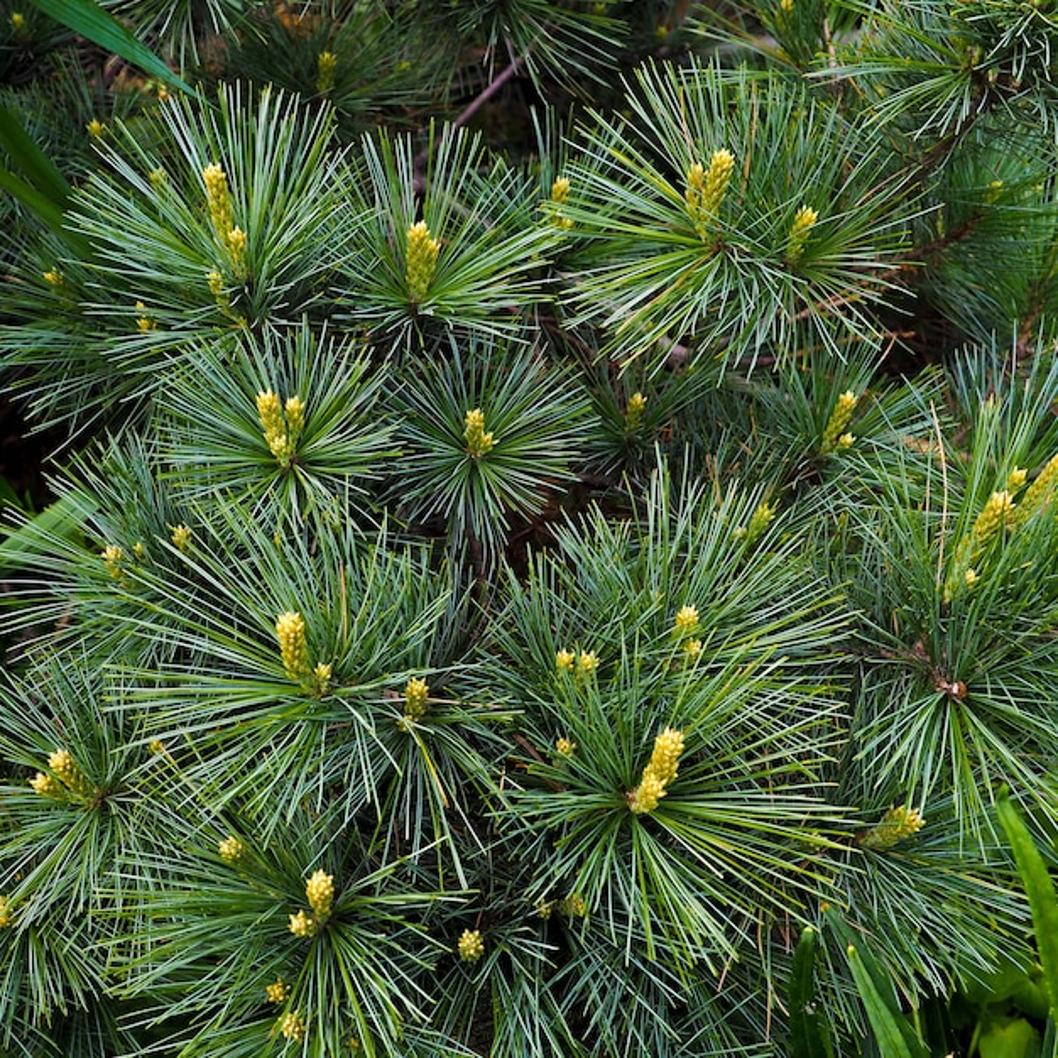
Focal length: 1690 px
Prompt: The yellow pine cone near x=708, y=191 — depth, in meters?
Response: 0.692 m

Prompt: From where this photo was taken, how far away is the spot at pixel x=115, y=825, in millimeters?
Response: 696 mm

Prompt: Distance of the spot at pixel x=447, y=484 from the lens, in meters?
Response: 0.729 m

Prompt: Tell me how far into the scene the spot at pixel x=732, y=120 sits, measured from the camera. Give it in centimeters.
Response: 73.8 cm

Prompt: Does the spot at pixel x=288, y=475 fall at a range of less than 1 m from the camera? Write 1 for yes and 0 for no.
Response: 1

